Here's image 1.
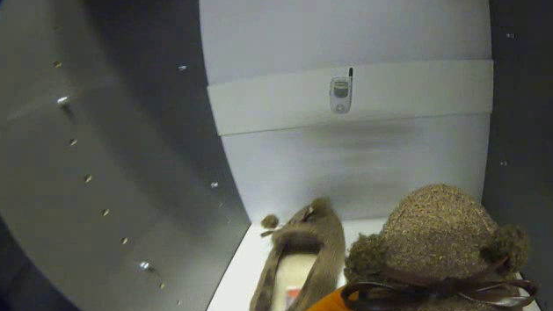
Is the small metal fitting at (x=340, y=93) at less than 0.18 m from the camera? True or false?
false
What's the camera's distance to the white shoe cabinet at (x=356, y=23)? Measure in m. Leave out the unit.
0.262
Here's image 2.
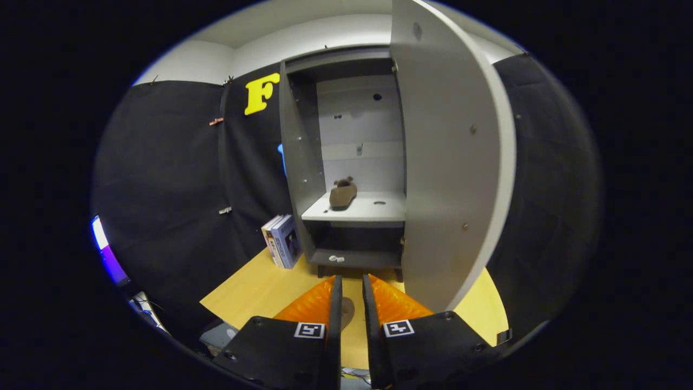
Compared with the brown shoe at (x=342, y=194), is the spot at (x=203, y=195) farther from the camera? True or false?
true
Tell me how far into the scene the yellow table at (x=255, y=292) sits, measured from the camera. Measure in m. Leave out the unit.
0.562
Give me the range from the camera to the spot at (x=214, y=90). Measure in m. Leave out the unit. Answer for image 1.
0.345
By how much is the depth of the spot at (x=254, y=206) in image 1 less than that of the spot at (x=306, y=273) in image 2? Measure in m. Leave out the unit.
0.278
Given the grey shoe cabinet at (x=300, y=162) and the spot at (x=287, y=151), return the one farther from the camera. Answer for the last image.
grey shoe cabinet at (x=300, y=162)
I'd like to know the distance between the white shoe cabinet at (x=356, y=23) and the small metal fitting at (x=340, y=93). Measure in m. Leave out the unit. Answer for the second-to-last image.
0.090
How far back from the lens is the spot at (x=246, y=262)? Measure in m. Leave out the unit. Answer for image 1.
0.334
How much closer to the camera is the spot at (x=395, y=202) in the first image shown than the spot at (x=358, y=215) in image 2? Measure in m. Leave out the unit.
0.168
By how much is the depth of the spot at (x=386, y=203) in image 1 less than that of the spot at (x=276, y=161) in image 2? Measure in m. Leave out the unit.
0.519
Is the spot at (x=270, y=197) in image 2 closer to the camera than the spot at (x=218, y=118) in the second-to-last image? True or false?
false
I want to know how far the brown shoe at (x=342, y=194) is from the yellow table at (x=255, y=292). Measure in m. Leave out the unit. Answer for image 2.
0.581
